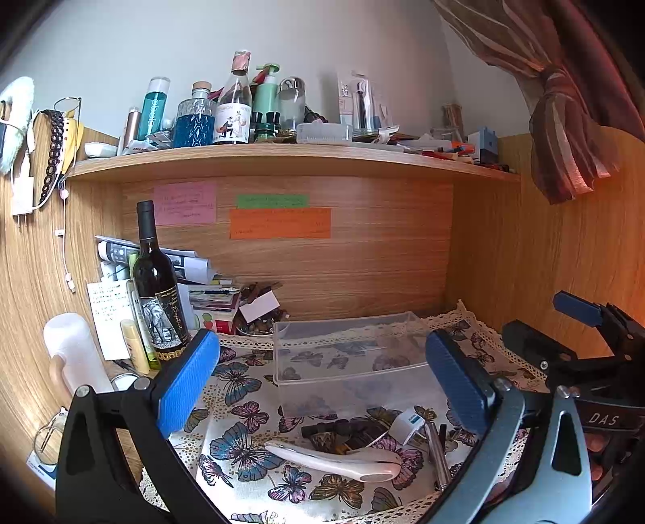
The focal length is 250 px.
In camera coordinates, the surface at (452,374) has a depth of 0.075 metres.
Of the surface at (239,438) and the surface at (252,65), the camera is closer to the surface at (239,438).
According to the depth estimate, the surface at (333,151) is 0.269 metres from the camera.
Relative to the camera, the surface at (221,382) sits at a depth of 0.327 metres.
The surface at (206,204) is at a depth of 0.450 metres.
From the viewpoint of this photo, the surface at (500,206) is 0.395 metres away.
